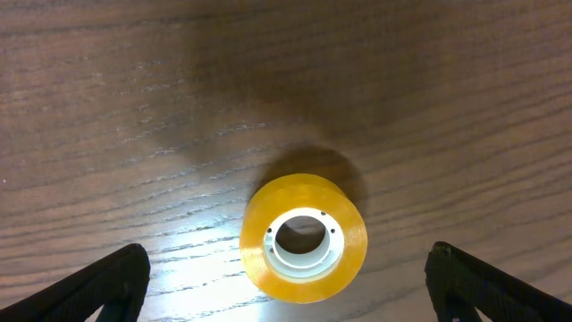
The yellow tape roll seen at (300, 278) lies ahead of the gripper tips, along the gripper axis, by 25 millimetres.
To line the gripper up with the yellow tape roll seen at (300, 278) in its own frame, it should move 8 millimetres right and 32 millimetres down.
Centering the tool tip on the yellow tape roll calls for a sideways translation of 8 millimetres right.
